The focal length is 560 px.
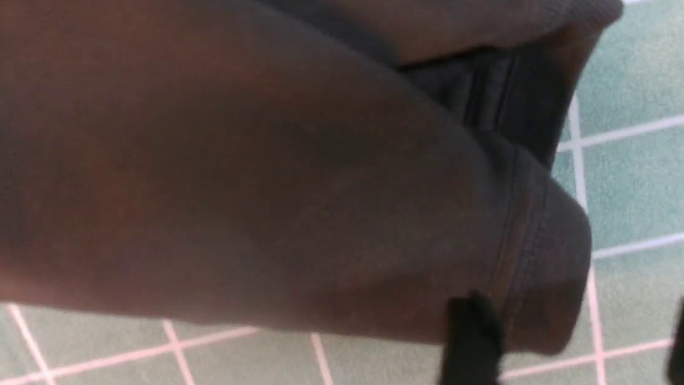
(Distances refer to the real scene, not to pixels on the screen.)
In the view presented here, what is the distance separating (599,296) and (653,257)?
0.068ft

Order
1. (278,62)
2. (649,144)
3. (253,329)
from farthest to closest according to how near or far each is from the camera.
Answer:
(253,329), (649,144), (278,62)

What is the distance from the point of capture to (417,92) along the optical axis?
0.145 meters

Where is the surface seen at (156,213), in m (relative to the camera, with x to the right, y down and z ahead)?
(-0.048, 0.005, 0.148)

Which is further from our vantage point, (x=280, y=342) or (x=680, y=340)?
(x=280, y=342)

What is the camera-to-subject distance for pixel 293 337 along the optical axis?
0.193 meters

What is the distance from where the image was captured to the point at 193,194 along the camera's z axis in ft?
0.481

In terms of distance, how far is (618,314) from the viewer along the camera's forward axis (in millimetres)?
183

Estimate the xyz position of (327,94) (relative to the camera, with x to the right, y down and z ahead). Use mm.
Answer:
(-4, -25, 141)

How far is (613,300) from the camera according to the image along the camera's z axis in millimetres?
181

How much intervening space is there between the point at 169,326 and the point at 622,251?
151mm

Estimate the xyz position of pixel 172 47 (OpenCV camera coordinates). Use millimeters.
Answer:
(-41, -35, 139)

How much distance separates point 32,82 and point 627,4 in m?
0.158

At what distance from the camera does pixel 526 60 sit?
0.148 meters

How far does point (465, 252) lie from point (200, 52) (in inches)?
3.34

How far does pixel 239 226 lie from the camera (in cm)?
14.9

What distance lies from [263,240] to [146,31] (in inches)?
2.32

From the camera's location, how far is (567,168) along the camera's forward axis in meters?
0.168

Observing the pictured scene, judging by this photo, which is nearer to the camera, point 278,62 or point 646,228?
point 278,62

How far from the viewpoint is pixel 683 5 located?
0.500 feet

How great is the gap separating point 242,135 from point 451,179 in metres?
0.055

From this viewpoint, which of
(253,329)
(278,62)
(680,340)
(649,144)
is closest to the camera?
(680,340)
